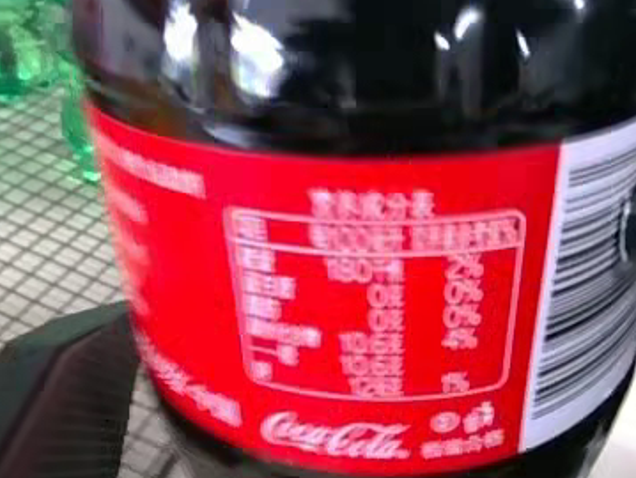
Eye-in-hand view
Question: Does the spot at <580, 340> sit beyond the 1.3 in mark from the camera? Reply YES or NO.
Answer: YES

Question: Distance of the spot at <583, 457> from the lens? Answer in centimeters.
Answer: roughly 8.2 cm

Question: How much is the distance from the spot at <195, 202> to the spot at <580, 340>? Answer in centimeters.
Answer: roughly 4.2 cm

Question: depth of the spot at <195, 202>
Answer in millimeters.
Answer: roughly 59 mm

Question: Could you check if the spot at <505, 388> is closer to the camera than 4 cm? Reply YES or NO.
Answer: NO

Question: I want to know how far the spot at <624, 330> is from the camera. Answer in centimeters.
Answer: roughly 7.7 cm

